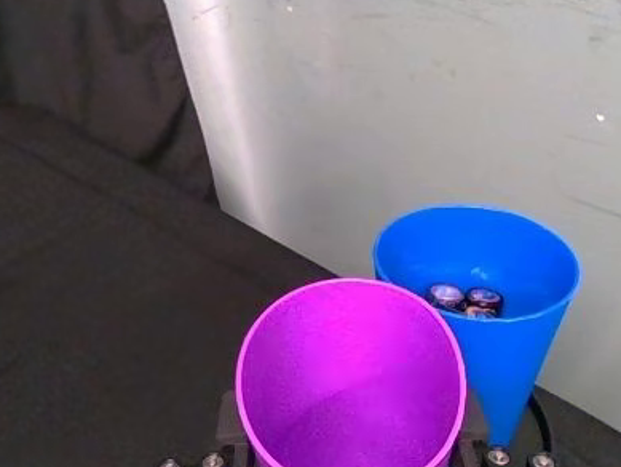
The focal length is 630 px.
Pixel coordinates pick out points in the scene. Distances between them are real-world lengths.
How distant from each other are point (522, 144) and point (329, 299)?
519mm

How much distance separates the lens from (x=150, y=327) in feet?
1.453

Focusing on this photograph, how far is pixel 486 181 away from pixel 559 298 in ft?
1.590

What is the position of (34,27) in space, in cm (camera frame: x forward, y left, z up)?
(76.4, 34.3, 25.5)

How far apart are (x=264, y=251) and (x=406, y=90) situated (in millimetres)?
302

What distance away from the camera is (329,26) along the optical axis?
73.9 cm

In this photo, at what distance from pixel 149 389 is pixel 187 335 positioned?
0.049m

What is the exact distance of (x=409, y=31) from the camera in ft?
2.151

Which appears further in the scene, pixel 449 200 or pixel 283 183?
pixel 283 183

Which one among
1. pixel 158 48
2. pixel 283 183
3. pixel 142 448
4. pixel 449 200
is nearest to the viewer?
pixel 142 448

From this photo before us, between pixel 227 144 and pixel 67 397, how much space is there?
67.6cm

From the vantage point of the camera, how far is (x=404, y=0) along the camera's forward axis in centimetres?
64.2

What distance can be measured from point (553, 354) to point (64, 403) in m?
0.549

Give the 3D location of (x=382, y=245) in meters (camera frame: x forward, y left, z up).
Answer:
(0.219, -0.025, -0.004)

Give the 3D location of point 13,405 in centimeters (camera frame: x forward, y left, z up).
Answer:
(39.4, 18.6, -10.8)

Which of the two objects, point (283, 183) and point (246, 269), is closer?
point (246, 269)

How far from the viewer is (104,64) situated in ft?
2.679

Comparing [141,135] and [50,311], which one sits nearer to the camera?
[50,311]

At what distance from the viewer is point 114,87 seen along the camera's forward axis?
2.729ft

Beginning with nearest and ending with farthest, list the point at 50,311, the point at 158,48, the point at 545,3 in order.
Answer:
the point at 50,311 → the point at 545,3 → the point at 158,48

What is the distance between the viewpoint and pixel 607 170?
22.32 inches

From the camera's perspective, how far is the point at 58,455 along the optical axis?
36.3 cm

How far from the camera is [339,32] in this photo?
0.734 meters
